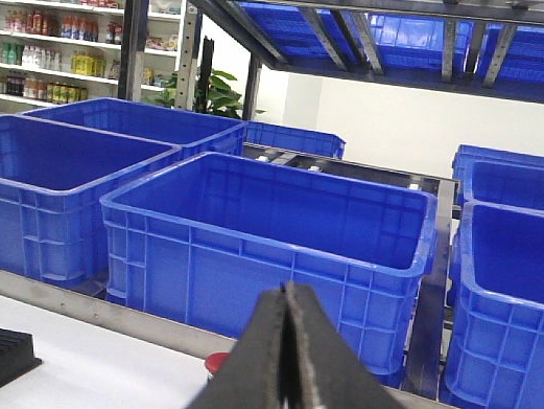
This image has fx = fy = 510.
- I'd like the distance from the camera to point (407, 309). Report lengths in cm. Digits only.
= 60.6
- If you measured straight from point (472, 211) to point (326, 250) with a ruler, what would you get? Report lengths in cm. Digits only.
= 26.0
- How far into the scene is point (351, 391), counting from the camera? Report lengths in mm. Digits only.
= 74
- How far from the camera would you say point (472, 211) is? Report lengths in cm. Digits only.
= 78.9
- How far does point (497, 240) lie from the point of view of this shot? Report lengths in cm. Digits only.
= 84.0
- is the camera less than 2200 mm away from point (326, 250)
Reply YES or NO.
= YES
